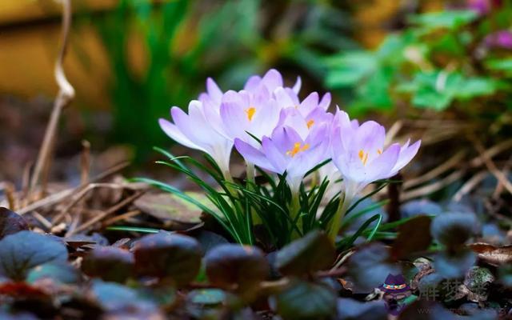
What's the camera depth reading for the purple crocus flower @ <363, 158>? 0.480 m
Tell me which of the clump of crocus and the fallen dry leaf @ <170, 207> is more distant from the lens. The fallen dry leaf
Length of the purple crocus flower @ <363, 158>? 0.065 m
